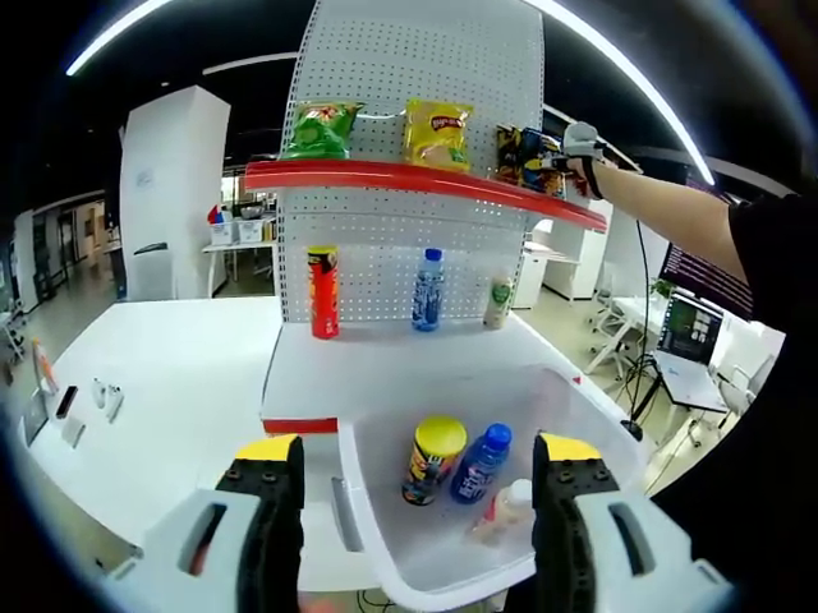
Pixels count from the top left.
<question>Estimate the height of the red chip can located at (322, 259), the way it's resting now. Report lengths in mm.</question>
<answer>roughly 208 millimeters</answer>
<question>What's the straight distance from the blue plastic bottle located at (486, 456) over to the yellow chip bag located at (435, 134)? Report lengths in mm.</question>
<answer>roughly 551 millimeters</answer>
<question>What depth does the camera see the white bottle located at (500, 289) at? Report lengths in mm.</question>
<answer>roughly 711 millimeters</answer>
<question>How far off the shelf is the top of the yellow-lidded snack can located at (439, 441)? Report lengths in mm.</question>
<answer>roughly 45 millimeters</answer>
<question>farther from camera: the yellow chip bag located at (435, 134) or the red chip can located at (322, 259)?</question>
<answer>the red chip can</answer>
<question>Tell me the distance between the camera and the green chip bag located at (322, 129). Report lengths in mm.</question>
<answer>roughly 321 millimeters</answer>
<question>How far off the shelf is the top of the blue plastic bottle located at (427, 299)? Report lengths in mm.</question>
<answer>roughly 200 millimeters</answer>
